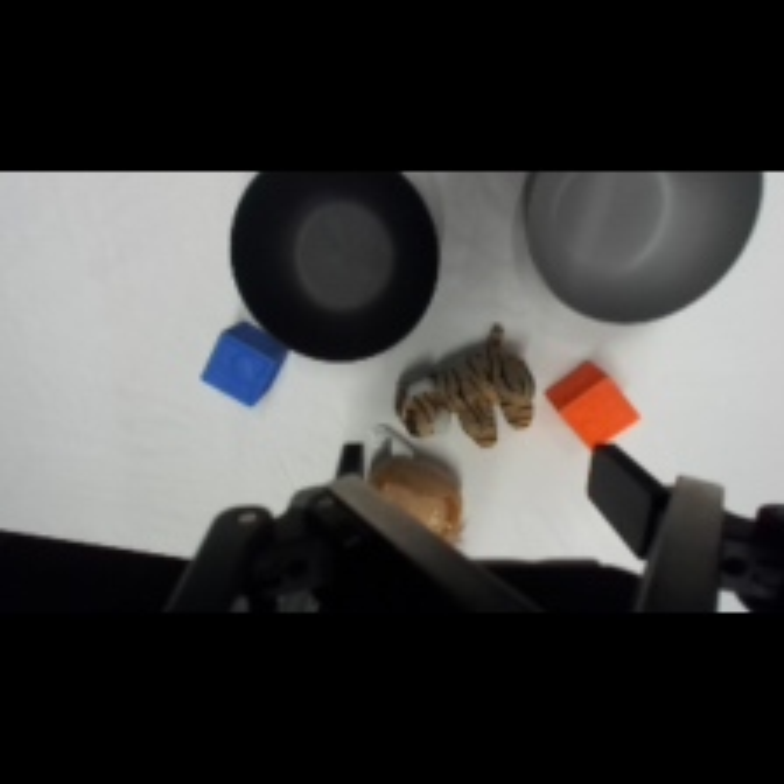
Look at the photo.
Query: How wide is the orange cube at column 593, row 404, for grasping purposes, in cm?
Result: approx. 6cm
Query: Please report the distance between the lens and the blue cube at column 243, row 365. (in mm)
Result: approx. 398mm
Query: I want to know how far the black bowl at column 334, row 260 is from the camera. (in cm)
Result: approx. 41cm
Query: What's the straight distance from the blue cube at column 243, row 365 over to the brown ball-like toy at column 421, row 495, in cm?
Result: approx. 21cm
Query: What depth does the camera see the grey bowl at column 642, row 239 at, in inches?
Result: approx. 15in
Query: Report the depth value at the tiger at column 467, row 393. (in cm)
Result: approx. 39cm
